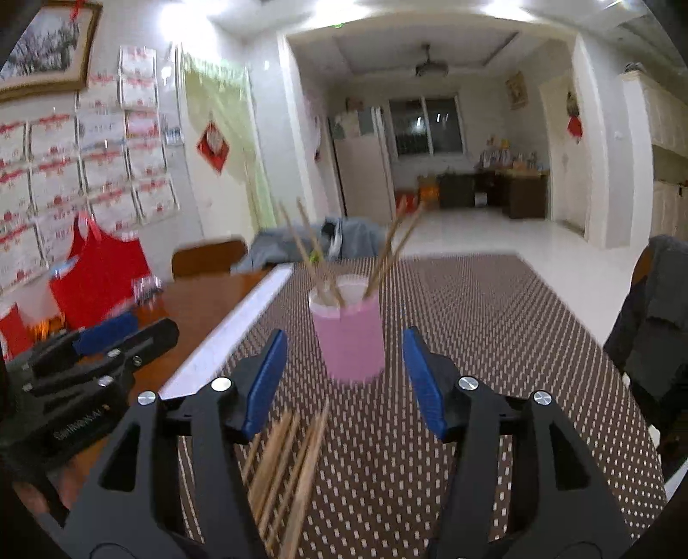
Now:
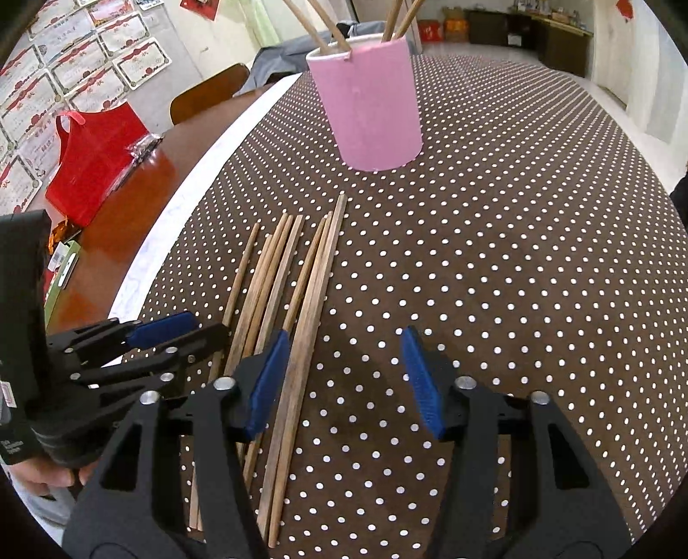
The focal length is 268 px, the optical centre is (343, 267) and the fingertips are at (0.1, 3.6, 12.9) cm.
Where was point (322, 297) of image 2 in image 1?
[316, 468]
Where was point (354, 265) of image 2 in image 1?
[337, 451]
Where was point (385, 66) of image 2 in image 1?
[362, 322]
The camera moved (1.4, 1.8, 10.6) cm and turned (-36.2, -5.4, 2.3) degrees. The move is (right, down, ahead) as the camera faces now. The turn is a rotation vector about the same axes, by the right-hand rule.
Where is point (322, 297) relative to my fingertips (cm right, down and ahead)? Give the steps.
Same point in image 1: (316, 468)
Lens distortion: too large to triangulate
Depth by eye ≈ 16.7 cm
Right of the camera = (x - centre x) × depth / focal length = (322 - 343) × 16.7 / 268 = -1.3 cm
Down from the camera = (y - centre y) × depth / focal length = (297 - 267) × 16.7 / 268 = 1.9 cm
From the fingertips = (right, down, depth) - fingertips = (-1.3, 1.9, 16.7) - (0.1, 3.6, 12.9) = (-1.4, -1.7, 3.8) cm
Would closing now pinch that exact spot? no
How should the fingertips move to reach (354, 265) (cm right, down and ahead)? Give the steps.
Same point in image 1: (337, 451)
Lens distortion: too large to triangulate
Depth by eye ≈ 17.5 cm
Right of the camera = (x - centre x) × depth / focal length = (354 - 343) × 17.5 / 268 = 0.7 cm
Down from the camera = (y - centre y) × depth / focal length = (265 - 267) × 17.5 / 268 = -0.1 cm
From the fingertips = (right, down, depth) - fingertips = (0.7, -0.1, 17.5) - (0.1, 3.6, 12.9) = (0.6, -3.7, 4.6) cm
Would closing now pinch that exact spot? no
